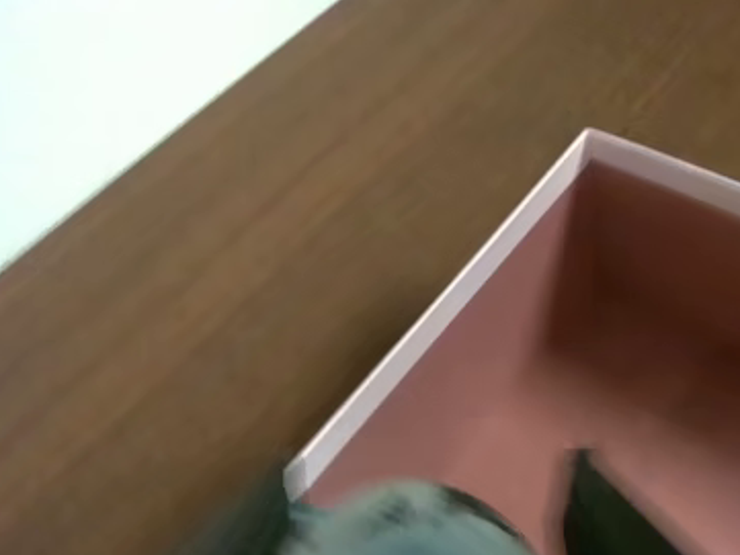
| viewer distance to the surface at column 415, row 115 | 15.3 inches |
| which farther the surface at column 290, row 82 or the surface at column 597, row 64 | The surface at column 290, row 82 |
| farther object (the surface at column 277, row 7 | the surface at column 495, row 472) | The surface at column 277, row 7 |
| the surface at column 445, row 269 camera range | 12.5 inches |
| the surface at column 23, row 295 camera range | 15.6 inches |
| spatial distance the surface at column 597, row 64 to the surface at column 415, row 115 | 4.3 inches |
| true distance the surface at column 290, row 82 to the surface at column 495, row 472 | 11.6 inches |
